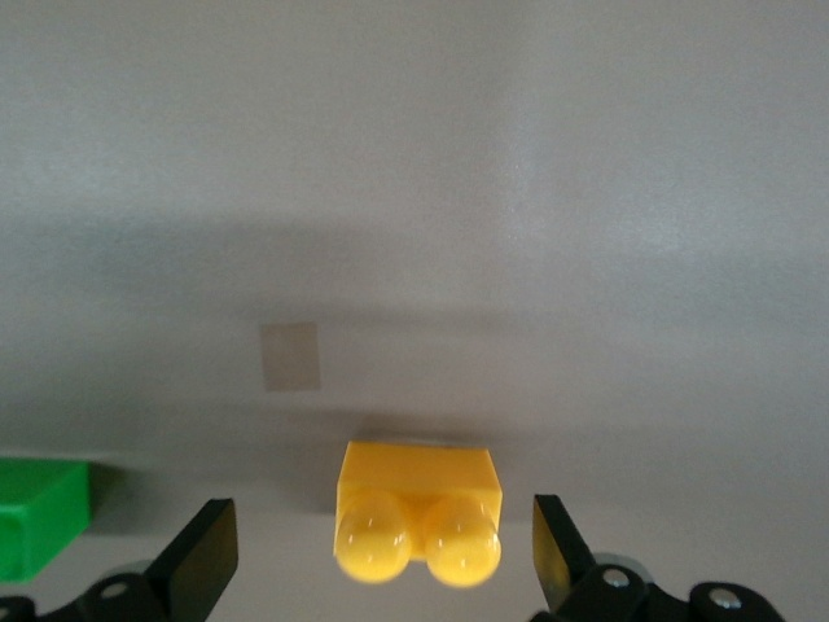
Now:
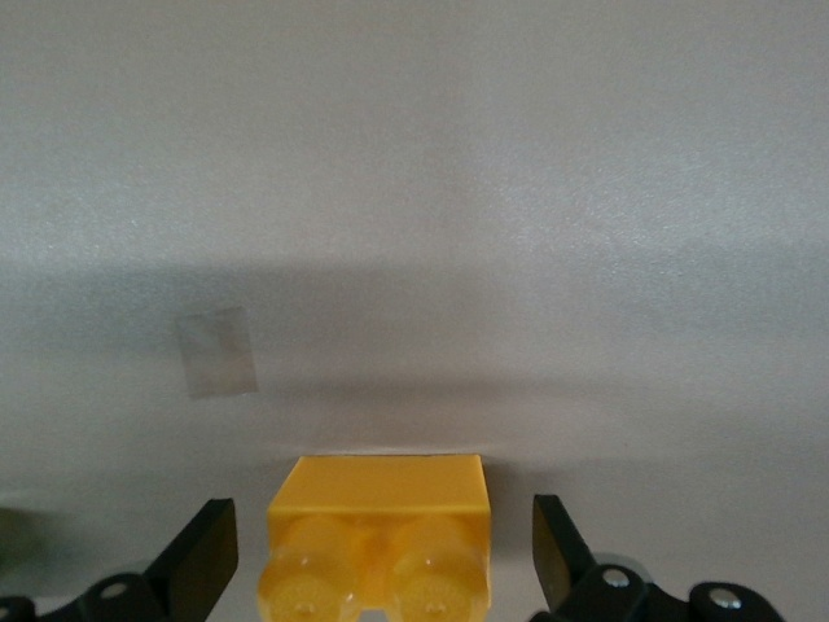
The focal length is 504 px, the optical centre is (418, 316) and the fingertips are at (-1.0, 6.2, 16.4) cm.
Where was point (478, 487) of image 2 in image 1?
[491, 475]
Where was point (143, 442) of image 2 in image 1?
[222, 421]
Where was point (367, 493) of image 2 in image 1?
[407, 474]
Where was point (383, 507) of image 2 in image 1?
[420, 485]
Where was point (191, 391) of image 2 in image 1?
[266, 385]
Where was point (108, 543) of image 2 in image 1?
[186, 497]
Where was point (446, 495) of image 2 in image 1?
[467, 479]
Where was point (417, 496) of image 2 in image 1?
[445, 480]
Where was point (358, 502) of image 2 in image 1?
[402, 481]
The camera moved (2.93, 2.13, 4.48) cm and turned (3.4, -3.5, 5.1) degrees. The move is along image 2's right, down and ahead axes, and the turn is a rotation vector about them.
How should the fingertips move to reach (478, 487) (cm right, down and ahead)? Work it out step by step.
In image 1: (491, 475)
Lens distortion: small
Without the rotation = (491, 475) rotated by (-3.4, 3.5, -5.1) degrees = (540, 502)
Parallax in x = 540 - 478 = 62 px
Pixels from centre = 540 - 418 = 122 px
Depth = (focal length * move right - pixels from centre * move ahead) / parallax = (504 * 2.93 - 122 * 4.48) / 62 = (1476.72 - 546.56) / 62 = 930.16 / 62 = 15.0 cm
Right of the camera = (x - centre x) * depth / focal length = (478 - 418) * 15.0 / 504 = 1.8 cm
Down from the camera = (y - centre y) * depth / focal length = (487 - 316) * 15.0 / 504 = 5.1 cm
Offset = (right, down, depth) - fingertips = (1.8, 5.1, 15.0) - (-1.0, 6.2, 16.4) = (2.8, -1.1, -1.4) cm
Would closing now pinch that exact spot? maybe
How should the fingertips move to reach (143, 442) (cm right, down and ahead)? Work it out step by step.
In image 1: (222, 421)
Lens distortion: small
Without the rotation = (222, 421) rotated by (-3.4, 3.5, -5.1) degrees = (265, 466)
Parallax in x = 265 - 143 = 122 px
Pixels from centre = 265 - 418 = -153 px
Depth = (focal length * move right - pixels from centre * move ahead) / parallax = (504 * 2.93 - (-153) * 4.48) / 122 = (1476.72 - (-685.44)) / 122 = 2162.16 / 122 = 17.7 cm
Right of the camera ~ -9.8 cm
Down from the camera ~ 4.5 cm
Offset = (right, down, depth) - fingertips = (-9.8, 4.5, 17.7) - (-1.0, 6.2, 16.4) = (-8.8, -1.7, 1.3) cm
Would closing now pinch that exact spot? no
